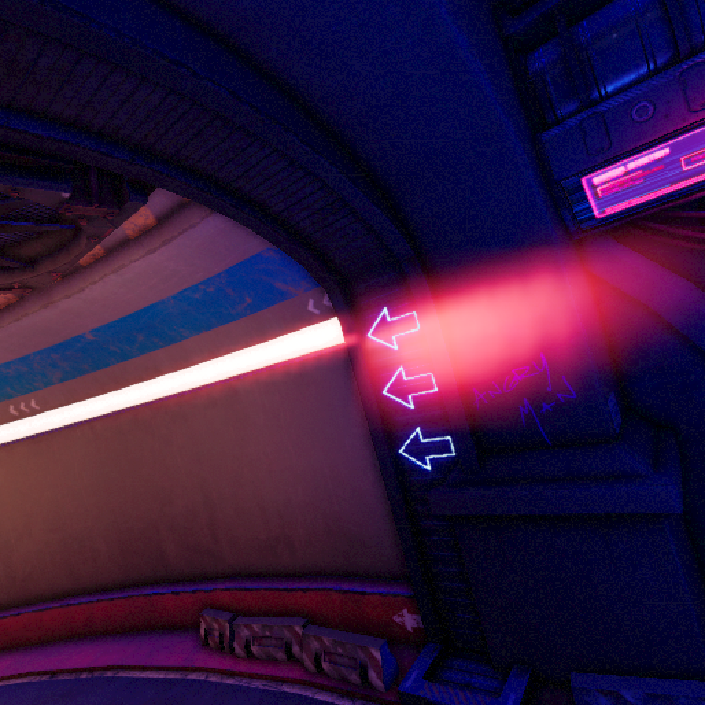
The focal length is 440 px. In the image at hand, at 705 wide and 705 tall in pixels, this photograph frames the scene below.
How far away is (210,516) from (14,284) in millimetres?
9132

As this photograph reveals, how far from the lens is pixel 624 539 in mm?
7547

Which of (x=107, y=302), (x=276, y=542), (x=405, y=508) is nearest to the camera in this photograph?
(x=405, y=508)

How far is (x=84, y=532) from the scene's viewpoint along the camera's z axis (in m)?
17.1

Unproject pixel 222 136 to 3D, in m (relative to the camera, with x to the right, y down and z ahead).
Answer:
(-2.05, -3.44, 6.91)

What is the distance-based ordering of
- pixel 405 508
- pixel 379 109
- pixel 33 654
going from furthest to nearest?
pixel 33 654 > pixel 405 508 > pixel 379 109

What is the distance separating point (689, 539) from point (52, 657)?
19.7 metres

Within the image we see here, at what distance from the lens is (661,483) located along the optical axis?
691cm

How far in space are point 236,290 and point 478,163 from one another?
23.3 ft

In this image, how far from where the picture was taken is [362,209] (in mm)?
8255

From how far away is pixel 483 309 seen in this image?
881 cm

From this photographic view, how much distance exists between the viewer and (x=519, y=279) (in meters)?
8.31

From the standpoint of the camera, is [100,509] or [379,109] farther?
[100,509]

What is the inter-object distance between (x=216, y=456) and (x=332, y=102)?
452 inches

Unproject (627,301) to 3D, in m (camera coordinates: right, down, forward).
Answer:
(6.00, -1.14, 9.41)

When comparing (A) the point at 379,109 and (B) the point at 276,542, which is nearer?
(A) the point at 379,109

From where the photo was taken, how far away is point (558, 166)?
320 inches

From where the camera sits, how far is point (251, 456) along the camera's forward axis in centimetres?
1391

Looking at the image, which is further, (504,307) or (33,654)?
(33,654)

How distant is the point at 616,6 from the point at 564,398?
7027 mm

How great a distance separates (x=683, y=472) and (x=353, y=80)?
10116mm

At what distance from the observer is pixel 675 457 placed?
25.8ft

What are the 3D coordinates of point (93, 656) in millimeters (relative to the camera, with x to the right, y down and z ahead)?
(-8549, 10035, 15027)
